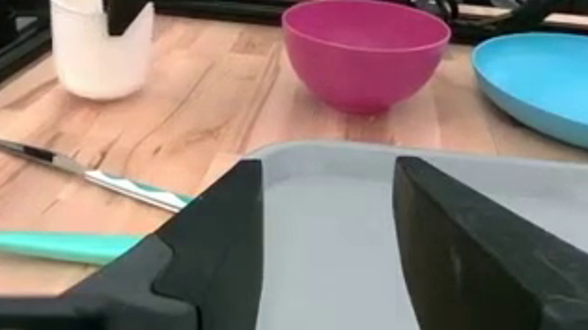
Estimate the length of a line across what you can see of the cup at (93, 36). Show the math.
True span ≈ 8.2 cm
Endpoints: (53, 36), (152, 36)
Apparent span = 152 - 53 = 99 px
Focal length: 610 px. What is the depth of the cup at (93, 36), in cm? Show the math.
Distance = focal length * true span / apparent span = 610 * 8.2 / 99 = 50.5 cm
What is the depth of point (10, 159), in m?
0.438
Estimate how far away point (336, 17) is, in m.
0.600
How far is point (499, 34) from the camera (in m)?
0.741
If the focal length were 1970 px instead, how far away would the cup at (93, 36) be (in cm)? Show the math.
Distance = focal length * true span / apparent span = 1970 * 8.2 / 99 = 163.2 cm
